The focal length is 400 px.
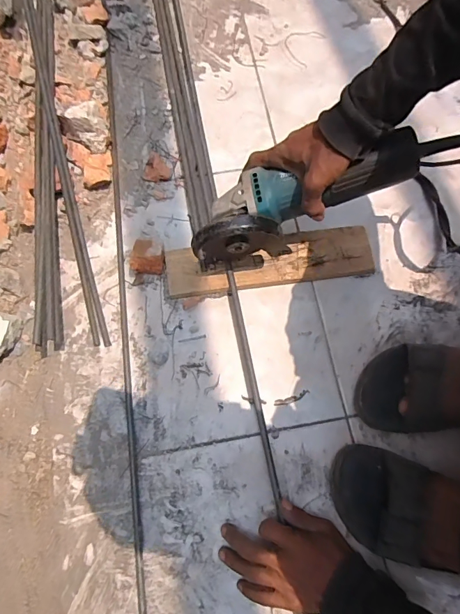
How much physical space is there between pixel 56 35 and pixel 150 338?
21.78 inches

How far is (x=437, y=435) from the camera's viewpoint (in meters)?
0.483

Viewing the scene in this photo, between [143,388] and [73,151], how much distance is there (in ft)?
1.229

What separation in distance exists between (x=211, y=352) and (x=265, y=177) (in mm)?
227

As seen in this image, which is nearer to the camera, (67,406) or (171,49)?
(67,406)

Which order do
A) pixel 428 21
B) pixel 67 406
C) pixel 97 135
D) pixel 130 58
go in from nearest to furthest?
pixel 428 21 < pixel 67 406 < pixel 97 135 < pixel 130 58

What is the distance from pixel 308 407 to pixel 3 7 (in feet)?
2.405

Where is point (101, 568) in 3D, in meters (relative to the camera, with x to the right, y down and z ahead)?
(-0.148, 0.303, 0.439)

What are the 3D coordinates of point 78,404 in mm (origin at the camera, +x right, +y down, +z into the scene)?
(-195, 128, 513)

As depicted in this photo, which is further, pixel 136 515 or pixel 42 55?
pixel 42 55

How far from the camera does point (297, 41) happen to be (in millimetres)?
738

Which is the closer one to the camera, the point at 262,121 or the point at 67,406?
the point at 67,406

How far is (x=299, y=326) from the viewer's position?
1.791 ft

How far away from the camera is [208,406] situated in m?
0.511

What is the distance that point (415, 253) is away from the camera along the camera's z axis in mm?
588

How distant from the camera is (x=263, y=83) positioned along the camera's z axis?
70.8cm

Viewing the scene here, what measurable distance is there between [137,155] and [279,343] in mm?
368

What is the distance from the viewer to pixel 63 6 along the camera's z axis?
748 mm

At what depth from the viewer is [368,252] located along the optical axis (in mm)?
578

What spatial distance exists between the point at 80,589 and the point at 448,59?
640 mm

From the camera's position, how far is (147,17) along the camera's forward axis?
29.84 inches

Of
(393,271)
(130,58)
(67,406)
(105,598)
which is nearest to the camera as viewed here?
(105,598)

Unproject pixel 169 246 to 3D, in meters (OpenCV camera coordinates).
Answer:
(-0.085, -0.082, 0.590)
